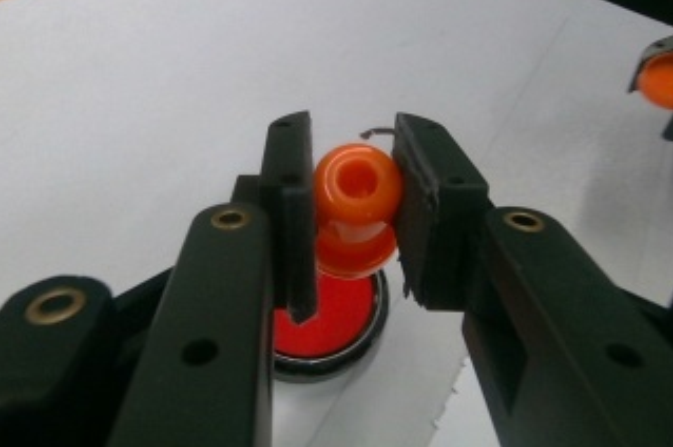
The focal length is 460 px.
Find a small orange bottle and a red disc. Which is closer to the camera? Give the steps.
Small orange bottle: at (355, 171), depth ~ 10.1 cm
Red disc: at (315, 338), depth ~ 16.7 cm
Comparison: 10.1 < 16.7
Answer: small orange bottle
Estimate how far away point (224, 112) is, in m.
0.250
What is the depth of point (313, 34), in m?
0.310
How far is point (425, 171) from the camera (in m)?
0.084
